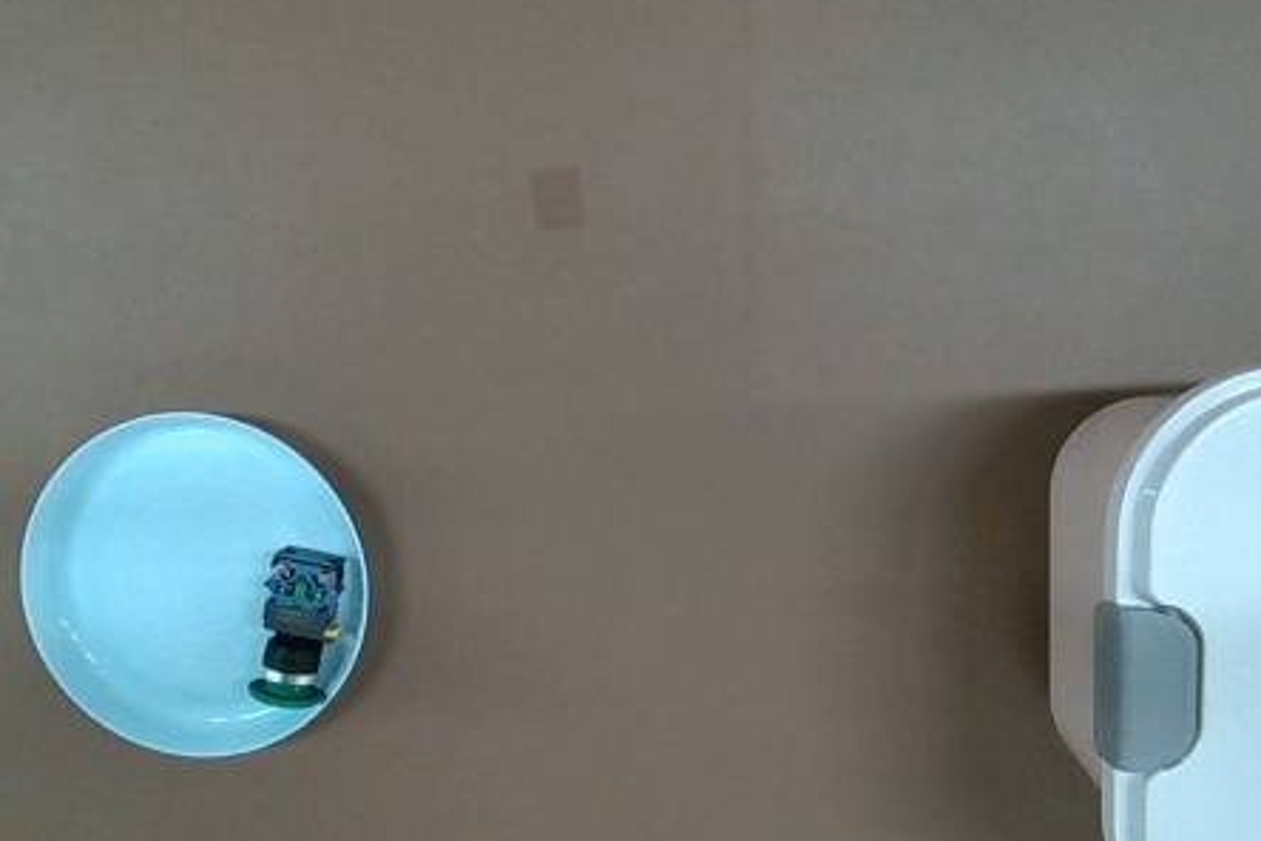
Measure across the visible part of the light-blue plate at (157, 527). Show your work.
Physical span ~ 18.2 cm
Edges: (77, 702), (312, 467)
Span in pixels = sqrt((312 - 77)**2 + (702 - 467)**2) = 332 px
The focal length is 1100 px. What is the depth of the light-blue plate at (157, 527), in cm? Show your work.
Depth = focal length * physical span / span in pixels = 1100 * 18.2 / 332 = 60.3 cm
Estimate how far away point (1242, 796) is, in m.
0.420
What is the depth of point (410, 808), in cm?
60.3
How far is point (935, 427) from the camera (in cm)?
55.8
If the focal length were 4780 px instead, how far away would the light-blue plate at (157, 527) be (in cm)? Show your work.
Depth = focal length * physical span / span in pixels = 4780 * 18.2 / 332 = 262.0 cm
